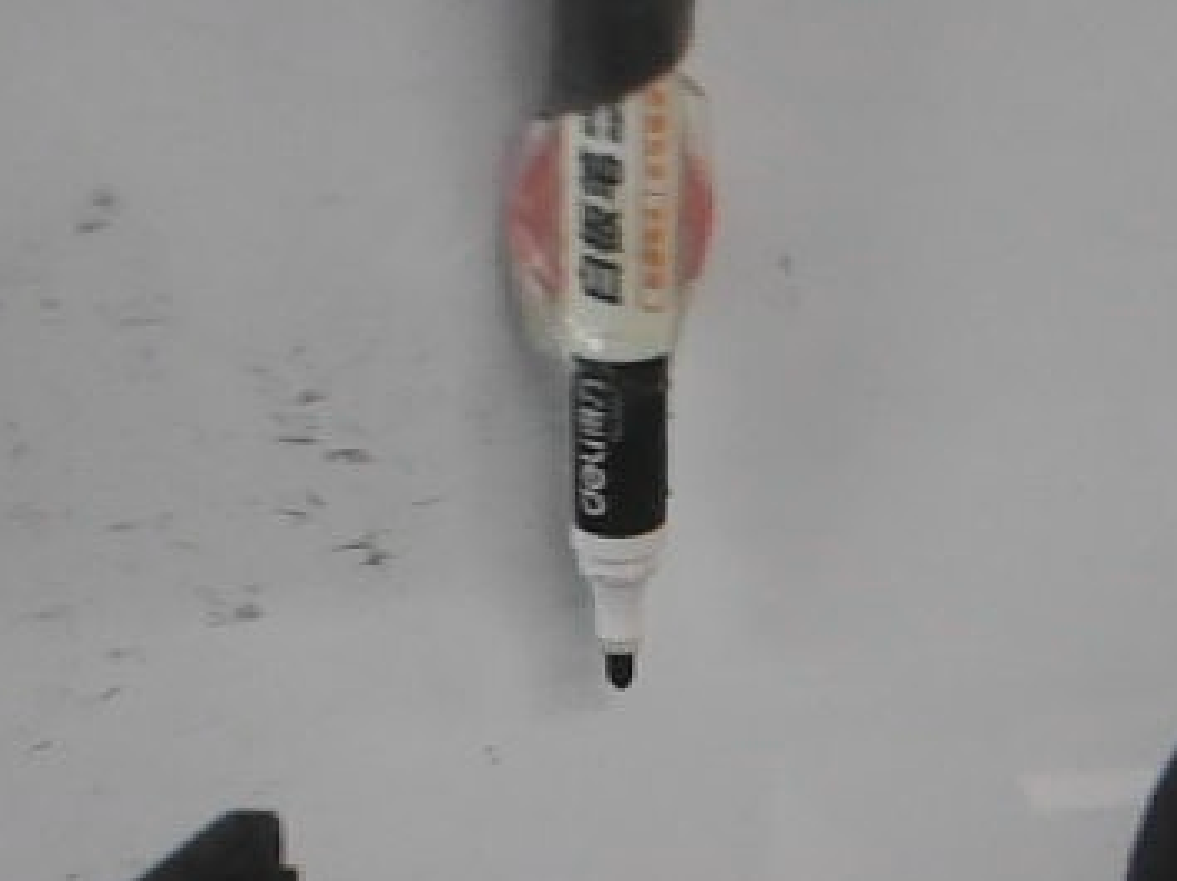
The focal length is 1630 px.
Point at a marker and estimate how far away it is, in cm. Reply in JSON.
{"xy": [610, 194], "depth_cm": 22.2}
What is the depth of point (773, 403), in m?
0.27
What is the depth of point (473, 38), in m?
0.24
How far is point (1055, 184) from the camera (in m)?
0.26
